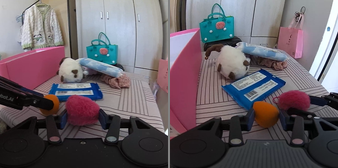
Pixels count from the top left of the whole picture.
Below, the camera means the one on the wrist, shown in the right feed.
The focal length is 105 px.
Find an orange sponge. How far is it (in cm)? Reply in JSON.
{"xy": [266, 116], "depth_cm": 14.2}
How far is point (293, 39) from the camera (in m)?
0.855
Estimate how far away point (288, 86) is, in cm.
27.9
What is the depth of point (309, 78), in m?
0.333
